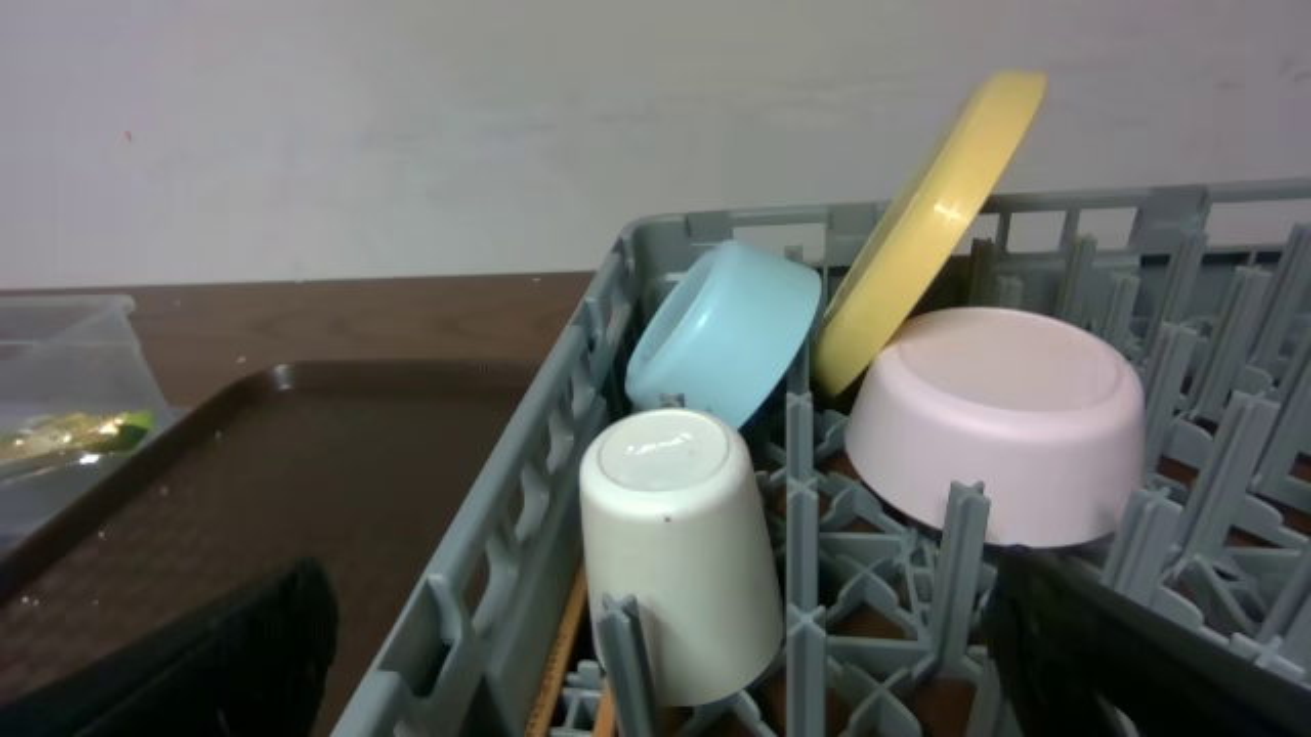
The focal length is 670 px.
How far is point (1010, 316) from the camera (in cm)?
29.2
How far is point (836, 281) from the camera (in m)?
0.454
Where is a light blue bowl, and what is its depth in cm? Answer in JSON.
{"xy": [722, 340], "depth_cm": 29.7}
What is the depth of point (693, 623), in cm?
21.4
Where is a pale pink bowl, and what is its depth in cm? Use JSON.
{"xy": [998, 402], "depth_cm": 24.2}
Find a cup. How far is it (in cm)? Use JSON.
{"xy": [677, 535], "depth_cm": 20.0}
